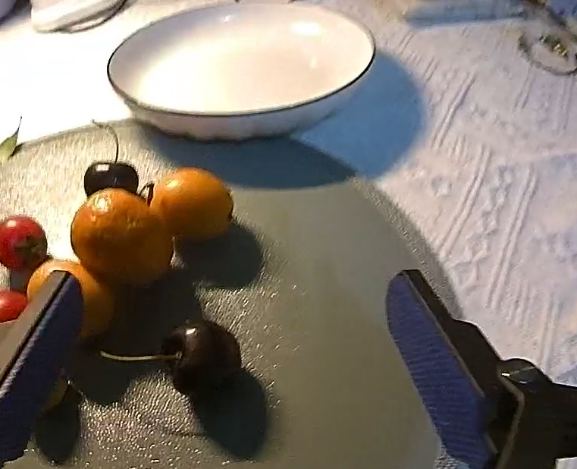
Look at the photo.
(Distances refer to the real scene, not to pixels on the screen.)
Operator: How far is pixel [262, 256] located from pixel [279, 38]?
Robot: 202 mm or so.
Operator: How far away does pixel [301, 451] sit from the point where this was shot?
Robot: Estimated at 153 mm.
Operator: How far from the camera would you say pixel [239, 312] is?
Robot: Approximately 192 mm.
